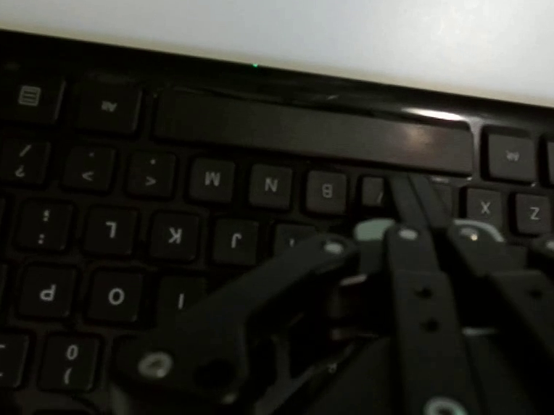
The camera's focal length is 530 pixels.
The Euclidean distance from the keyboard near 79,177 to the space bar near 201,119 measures four centimetres.
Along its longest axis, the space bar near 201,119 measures eleven centimetres.
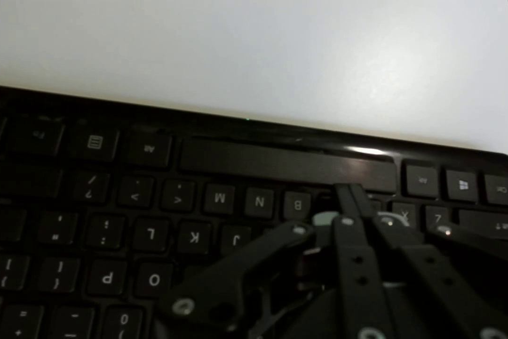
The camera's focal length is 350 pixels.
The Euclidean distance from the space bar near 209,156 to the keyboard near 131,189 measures four centimetres.
